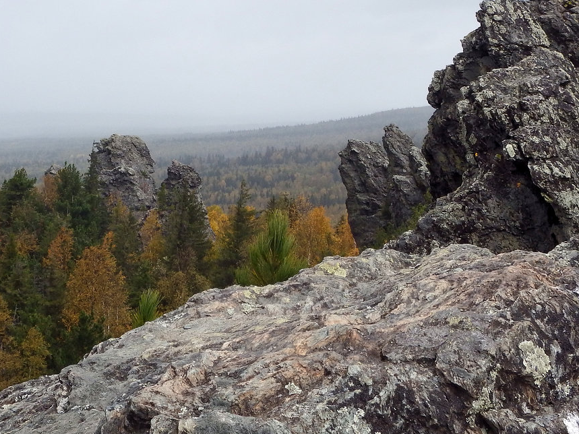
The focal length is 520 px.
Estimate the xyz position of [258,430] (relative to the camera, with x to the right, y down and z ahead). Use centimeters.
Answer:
(-21, 144, 349)

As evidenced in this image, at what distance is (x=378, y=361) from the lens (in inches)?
160

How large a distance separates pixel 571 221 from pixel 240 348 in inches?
288

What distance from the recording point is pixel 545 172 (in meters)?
9.95

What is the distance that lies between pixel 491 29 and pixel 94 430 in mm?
14765

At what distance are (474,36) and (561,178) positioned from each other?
7.70m

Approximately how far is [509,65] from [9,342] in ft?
110

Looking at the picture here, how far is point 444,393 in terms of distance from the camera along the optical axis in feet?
12.1

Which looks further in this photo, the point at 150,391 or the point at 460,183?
the point at 460,183

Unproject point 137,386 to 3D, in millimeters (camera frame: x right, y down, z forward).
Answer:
(-1476, 1657, 5111)

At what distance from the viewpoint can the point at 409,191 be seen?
147 ft

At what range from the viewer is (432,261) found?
719 cm

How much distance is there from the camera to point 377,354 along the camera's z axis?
164 inches

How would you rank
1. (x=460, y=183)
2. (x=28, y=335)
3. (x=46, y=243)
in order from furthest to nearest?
1. (x=46, y=243)
2. (x=28, y=335)
3. (x=460, y=183)

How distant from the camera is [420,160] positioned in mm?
47618

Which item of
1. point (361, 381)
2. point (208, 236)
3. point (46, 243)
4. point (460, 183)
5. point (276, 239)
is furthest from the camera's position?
point (208, 236)

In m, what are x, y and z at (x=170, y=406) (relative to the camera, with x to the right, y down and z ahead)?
(-0.89, 1.42, 3.91)

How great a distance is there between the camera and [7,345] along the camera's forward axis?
3485cm

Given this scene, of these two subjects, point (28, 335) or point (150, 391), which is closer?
point (150, 391)

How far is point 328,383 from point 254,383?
0.60 m

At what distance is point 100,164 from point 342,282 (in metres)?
63.9

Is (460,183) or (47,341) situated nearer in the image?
(460,183)

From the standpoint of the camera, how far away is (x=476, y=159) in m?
11.6
